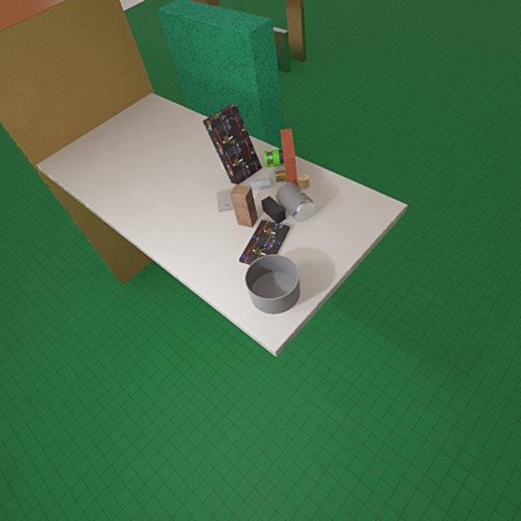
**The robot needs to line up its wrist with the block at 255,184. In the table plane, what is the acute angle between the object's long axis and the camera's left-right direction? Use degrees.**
4

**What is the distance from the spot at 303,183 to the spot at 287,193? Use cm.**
10.9

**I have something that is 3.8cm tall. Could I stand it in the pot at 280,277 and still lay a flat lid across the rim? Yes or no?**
yes

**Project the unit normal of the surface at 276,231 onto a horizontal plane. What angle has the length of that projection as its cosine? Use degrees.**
90

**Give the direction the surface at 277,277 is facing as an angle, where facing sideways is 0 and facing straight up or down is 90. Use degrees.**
90

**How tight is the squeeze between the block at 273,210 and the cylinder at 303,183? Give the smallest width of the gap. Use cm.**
11.4

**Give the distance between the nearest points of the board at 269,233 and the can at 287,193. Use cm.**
2.4

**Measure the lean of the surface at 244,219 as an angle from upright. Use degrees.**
0

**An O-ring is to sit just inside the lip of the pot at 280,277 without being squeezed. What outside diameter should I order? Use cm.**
13.1

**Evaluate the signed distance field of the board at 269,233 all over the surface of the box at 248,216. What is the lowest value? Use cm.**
1.9

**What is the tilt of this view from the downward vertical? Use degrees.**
38

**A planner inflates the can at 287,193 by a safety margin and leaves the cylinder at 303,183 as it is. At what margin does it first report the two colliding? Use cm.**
3.4

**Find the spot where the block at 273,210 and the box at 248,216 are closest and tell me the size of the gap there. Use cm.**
3.0

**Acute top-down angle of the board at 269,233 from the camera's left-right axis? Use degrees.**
66

